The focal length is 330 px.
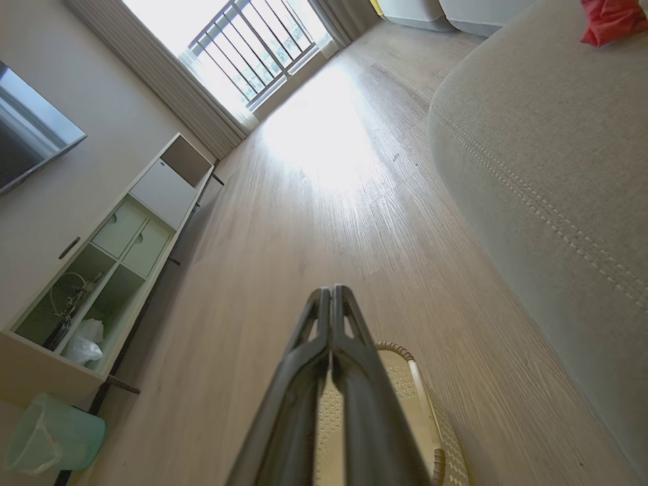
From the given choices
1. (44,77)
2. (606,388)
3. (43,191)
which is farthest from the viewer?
(44,77)

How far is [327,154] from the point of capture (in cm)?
161.7

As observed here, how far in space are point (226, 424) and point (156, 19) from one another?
3.62 metres

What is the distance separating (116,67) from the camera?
299.0 centimetres

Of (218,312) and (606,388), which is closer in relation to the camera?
(606,388)

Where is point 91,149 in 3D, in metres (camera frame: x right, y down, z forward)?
(-1.545, -0.622, 2.223)

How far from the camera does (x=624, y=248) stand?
172mm

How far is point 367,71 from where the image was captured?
6.842 ft

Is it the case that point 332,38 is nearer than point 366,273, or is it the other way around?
point 366,273

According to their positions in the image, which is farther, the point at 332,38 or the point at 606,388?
the point at 332,38

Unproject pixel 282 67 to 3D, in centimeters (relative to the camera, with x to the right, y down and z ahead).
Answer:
(-41.5, -176.4, 337.1)

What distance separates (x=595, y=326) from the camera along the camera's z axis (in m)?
0.19

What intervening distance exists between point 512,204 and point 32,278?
1.94 m

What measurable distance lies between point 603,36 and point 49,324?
1.76m

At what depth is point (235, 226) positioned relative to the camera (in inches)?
72.39

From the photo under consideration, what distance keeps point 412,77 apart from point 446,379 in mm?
1403

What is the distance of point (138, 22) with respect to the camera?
9.528 feet

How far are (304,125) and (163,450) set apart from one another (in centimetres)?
195.3

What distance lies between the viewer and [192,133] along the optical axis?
11.339 ft

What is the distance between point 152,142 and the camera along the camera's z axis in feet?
9.29

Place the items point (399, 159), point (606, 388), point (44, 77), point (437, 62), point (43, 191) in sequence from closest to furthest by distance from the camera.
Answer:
point (606, 388) → point (399, 159) → point (437, 62) → point (43, 191) → point (44, 77)

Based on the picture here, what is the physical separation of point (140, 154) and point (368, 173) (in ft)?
7.10

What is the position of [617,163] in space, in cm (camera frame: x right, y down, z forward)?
(17.4, -4.7, 19.2)
